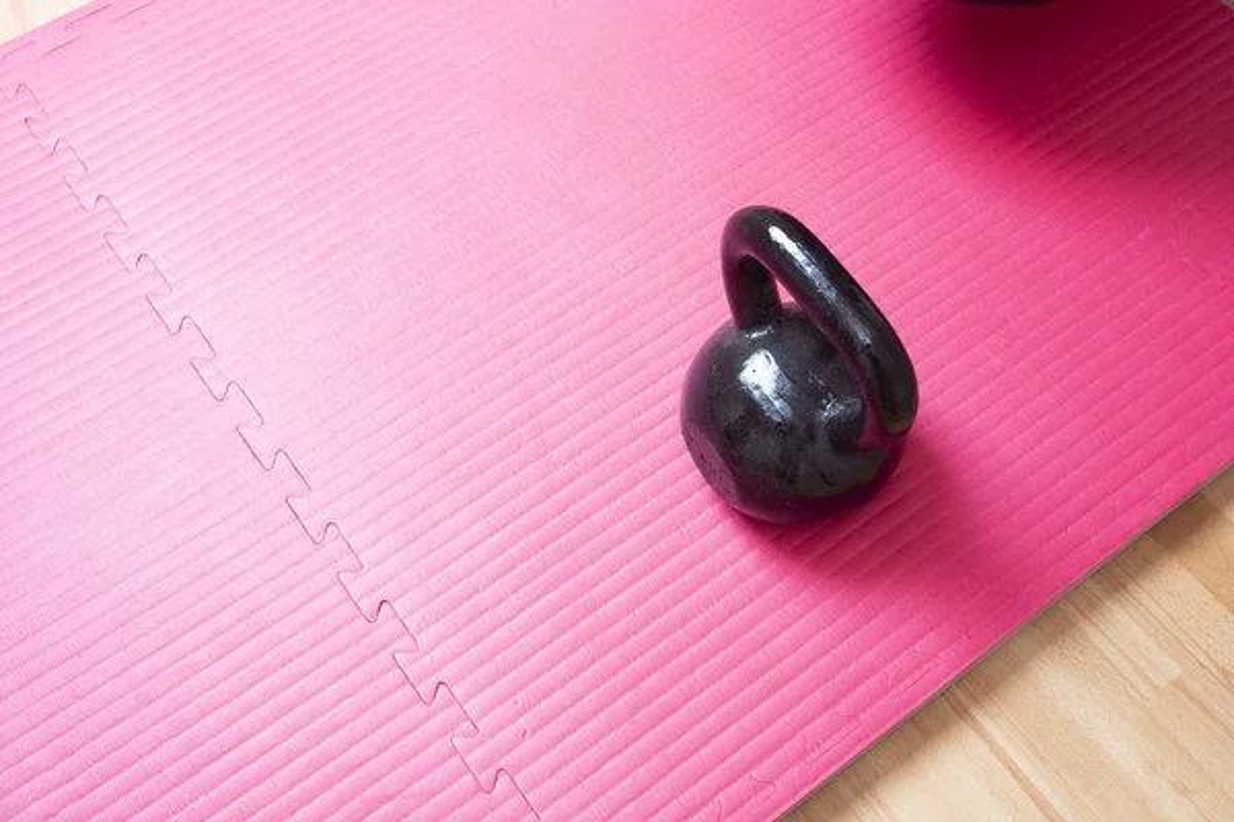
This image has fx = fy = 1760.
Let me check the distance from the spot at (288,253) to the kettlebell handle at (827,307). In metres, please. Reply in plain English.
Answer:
The Euclidean distance from the spot at (288,253) to the kettlebell handle at (827,307) measures 0.45 m.
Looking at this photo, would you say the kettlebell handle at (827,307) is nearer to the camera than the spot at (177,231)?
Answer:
yes
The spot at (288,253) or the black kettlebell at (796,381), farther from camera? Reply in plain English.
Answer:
From the camera's viewpoint, the farther of the spot at (288,253) and the black kettlebell at (796,381) is the spot at (288,253).
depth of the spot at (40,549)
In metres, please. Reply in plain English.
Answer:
From the viewpoint of this photo, the spot at (40,549) is 1.18 m away.
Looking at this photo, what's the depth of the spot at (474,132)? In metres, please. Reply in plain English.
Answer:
In this image, the depth of the spot at (474,132) is roughly 1.32 m.
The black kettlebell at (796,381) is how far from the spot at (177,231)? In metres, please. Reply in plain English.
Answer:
The direct distance between the spot at (177,231) and the black kettlebell at (796,381) works out to 0.49 m.
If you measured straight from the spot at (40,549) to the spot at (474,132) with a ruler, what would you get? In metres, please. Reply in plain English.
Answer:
The 3D distance between the spot at (40,549) and the spot at (474,132) comes to 0.43 m.
